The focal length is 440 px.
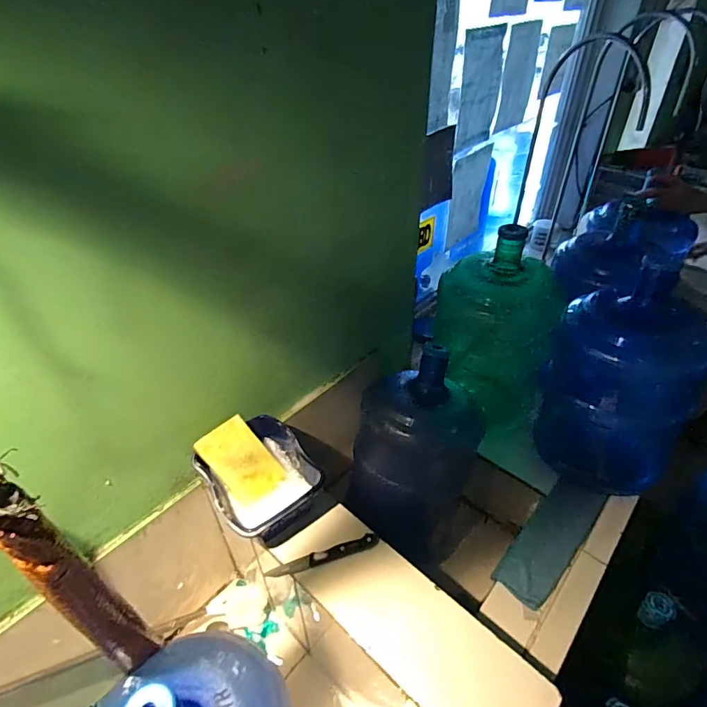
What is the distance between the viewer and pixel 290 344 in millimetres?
861

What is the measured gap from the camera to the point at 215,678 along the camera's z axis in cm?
54.7

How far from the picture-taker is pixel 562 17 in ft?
4.779

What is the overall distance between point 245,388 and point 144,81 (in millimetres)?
496

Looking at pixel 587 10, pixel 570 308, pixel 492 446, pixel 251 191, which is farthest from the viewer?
pixel 587 10

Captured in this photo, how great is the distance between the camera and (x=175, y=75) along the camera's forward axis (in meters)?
0.597

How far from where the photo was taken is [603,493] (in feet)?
2.998

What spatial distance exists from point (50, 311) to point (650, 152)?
2117mm

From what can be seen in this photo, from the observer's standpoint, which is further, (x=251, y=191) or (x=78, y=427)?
(x=251, y=191)

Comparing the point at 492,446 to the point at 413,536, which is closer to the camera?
the point at 413,536

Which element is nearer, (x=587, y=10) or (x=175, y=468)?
(x=175, y=468)

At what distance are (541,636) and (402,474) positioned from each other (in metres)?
0.349

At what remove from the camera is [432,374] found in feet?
2.932

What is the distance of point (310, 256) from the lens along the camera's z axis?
2.722 ft

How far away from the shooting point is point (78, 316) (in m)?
0.587

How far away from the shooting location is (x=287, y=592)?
0.968 meters

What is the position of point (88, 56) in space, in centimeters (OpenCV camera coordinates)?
(-32.0, -35.9, 52.2)

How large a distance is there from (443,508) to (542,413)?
0.308 meters

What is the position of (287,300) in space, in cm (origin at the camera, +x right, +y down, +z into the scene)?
(-12.5, -10.0, 82.2)

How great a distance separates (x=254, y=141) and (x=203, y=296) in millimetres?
263

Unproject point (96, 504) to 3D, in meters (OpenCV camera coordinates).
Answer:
(-0.394, 0.230, 0.666)

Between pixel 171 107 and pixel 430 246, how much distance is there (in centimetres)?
93.0

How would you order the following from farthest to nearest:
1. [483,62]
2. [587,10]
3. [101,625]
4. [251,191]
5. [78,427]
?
[587,10] > [483,62] > [251,191] > [78,427] > [101,625]
